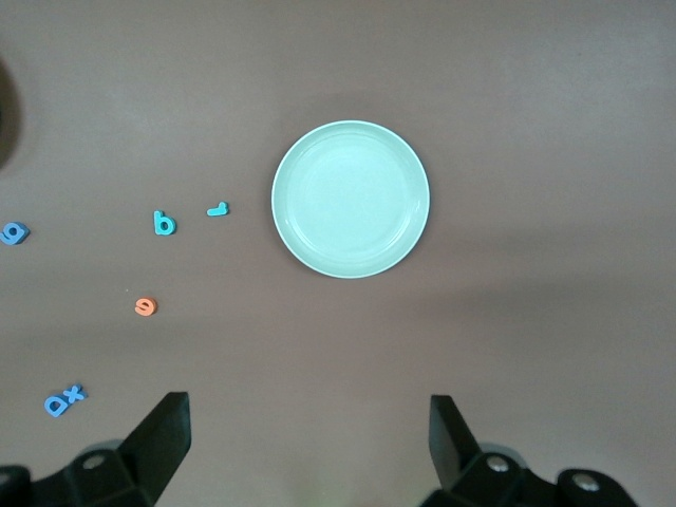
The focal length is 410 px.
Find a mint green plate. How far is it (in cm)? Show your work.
Location: (351, 189)
Edge pixels: (295, 255), (406, 143)
Span in the image = sqrt((406 - 295)^2 + (255 - 143)^2) = 158 px
True span ≈ 19.8 cm
Distance from the camera = focal length * true span / span in the image = 410 * 19.8 / 158 = 51.4 cm
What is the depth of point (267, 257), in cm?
55.5
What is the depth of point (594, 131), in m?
0.516
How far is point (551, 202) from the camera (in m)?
0.535
